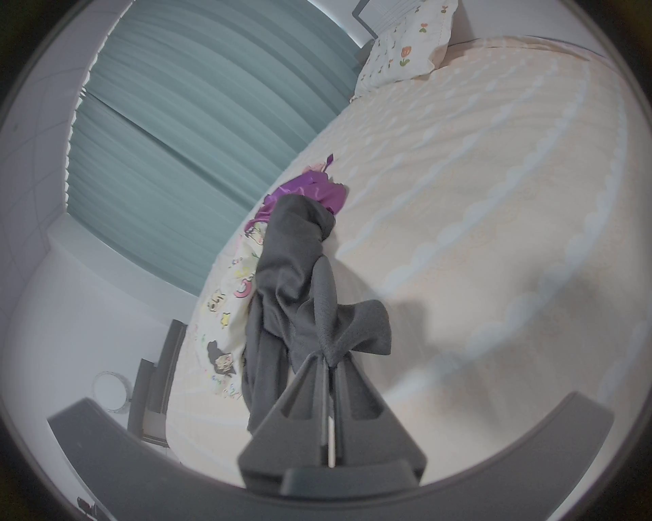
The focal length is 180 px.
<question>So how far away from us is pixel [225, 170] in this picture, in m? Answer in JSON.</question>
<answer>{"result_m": 1.25}</answer>
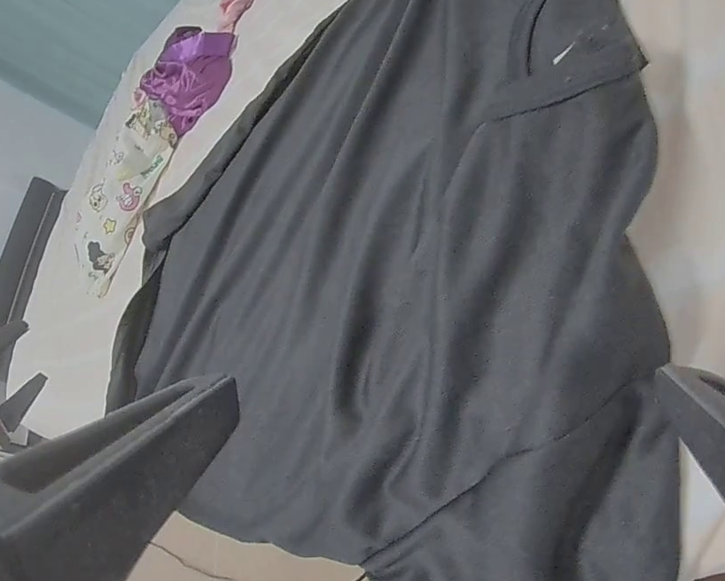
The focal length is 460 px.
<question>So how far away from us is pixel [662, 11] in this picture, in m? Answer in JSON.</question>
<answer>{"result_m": 0.16}</answer>
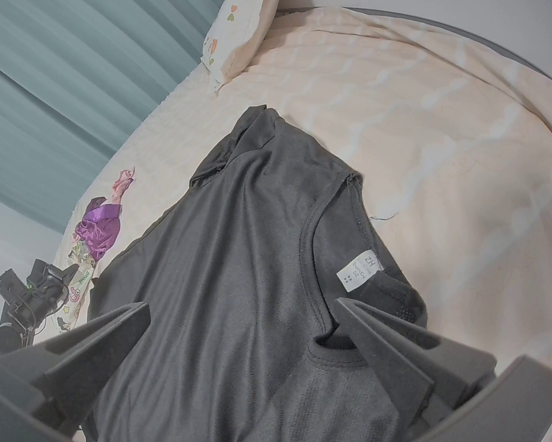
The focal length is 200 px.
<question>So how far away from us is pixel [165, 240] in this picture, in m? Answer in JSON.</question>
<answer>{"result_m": 0.28}</answer>
